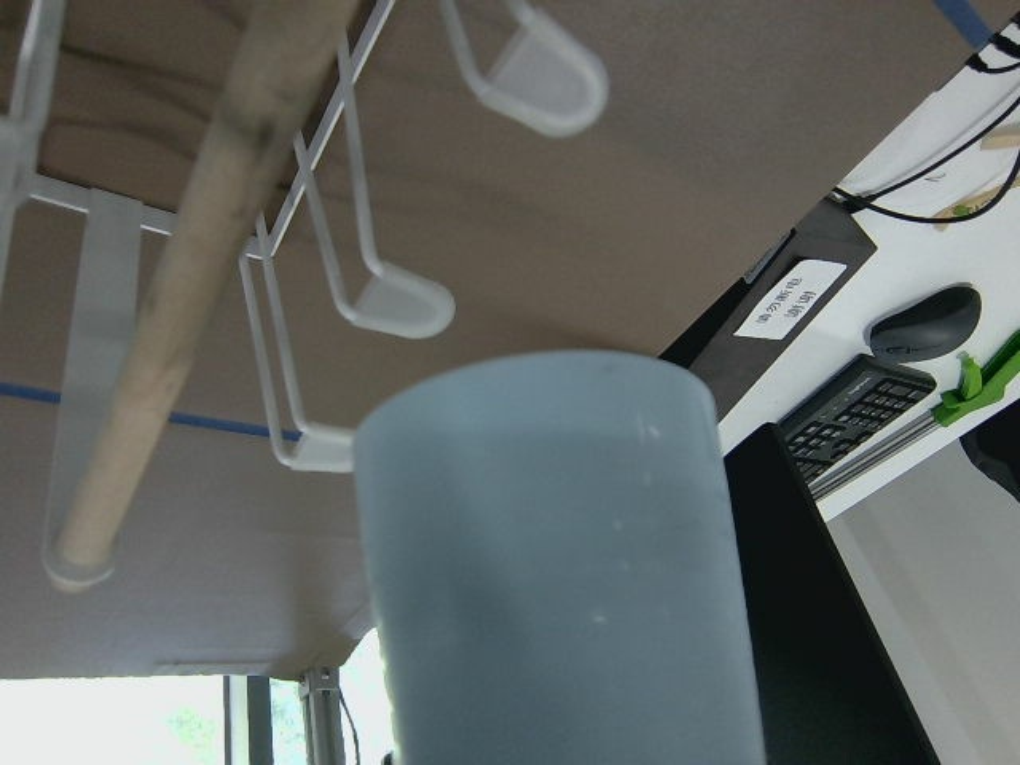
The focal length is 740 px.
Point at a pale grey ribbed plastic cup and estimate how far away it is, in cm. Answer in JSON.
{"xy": [544, 501], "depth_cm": 11.6}
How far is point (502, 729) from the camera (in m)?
0.112
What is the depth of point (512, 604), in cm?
11.4
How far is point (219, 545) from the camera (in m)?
0.553
